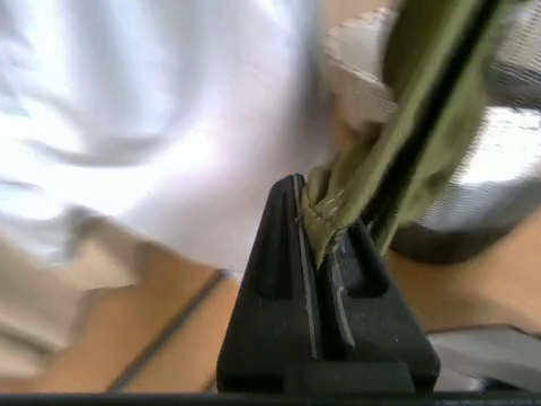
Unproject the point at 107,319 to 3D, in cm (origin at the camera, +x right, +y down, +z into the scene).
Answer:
(-37.9, 27.2, 85.8)

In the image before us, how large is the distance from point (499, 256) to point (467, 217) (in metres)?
0.216

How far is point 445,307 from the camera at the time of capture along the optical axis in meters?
0.749

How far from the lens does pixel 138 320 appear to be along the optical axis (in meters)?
0.850

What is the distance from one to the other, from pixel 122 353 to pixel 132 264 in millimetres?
197

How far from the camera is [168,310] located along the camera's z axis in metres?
0.856

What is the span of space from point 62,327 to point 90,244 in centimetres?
22.2

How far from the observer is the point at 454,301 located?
753mm

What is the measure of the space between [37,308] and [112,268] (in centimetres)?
15.4

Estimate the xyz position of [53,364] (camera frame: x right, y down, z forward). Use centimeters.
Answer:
(-47.5, 35.5, 80.5)

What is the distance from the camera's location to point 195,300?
86.4cm

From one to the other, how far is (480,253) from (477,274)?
0.151 feet

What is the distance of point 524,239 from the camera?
31.18 inches

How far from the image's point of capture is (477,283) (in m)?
0.756

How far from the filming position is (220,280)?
0.890 m

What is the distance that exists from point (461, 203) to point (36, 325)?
0.843 m

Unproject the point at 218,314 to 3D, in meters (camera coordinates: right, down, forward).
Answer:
(-0.120, 0.253, 0.842)

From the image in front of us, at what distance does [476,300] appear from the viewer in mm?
739
